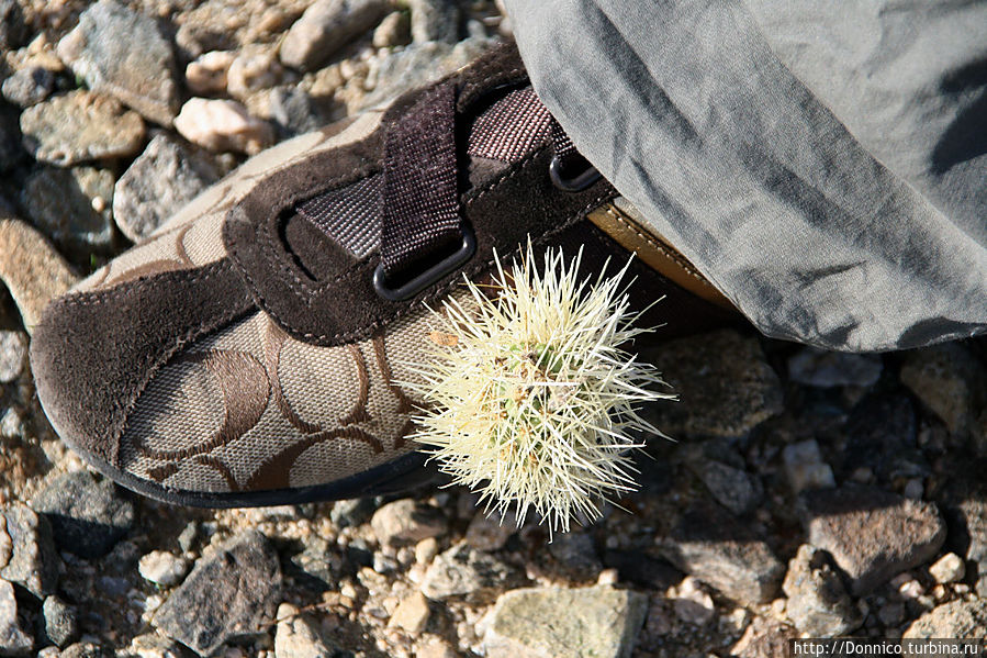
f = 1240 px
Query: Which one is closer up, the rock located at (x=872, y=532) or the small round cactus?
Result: The small round cactus
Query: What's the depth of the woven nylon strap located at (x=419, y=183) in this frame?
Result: ~0.411 m
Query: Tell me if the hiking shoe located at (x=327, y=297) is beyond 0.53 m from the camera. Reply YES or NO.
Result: NO
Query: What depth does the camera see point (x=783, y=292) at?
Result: ~0.390 m
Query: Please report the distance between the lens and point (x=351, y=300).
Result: ~0.412 m
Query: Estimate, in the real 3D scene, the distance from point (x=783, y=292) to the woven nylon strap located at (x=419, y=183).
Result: ~0.123 m
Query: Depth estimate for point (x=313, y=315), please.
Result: ~0.414 m
